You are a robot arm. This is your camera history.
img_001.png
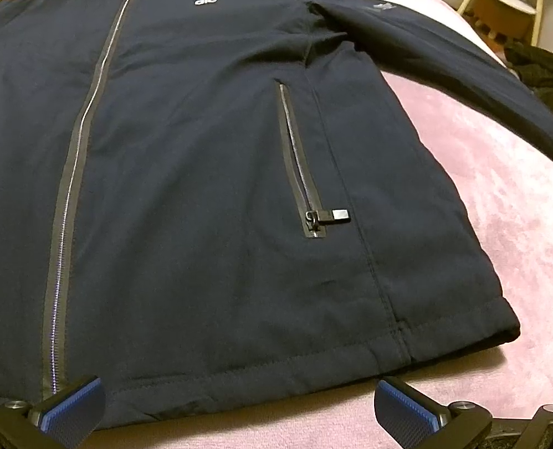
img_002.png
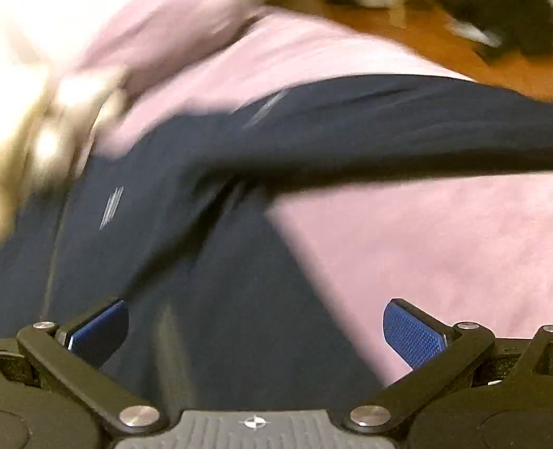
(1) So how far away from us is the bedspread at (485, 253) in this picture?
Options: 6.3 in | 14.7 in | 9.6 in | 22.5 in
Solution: 9.6 in
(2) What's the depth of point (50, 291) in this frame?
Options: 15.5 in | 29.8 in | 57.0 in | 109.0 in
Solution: 15.5 in
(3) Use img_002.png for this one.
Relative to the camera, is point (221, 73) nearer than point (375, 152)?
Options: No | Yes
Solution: No
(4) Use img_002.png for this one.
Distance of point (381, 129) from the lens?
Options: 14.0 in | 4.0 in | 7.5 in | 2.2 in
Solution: 14.0 in
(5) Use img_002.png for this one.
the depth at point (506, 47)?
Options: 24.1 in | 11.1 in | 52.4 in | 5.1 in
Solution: 52.4 in
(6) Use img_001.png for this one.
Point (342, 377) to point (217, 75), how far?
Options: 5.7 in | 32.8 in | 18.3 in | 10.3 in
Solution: 10.3 in
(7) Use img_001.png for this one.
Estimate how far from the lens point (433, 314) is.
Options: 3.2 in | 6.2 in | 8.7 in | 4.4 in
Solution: 8.7 in
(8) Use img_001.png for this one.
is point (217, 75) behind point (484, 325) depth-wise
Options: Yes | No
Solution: Yes
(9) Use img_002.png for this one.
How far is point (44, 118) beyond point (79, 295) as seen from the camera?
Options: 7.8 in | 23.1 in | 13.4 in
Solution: 13.4 in
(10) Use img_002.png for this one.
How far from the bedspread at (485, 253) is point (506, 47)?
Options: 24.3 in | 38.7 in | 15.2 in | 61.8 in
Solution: 61.8 in
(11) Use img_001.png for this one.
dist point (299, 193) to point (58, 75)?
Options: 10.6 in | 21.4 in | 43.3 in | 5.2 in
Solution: 10.6 in
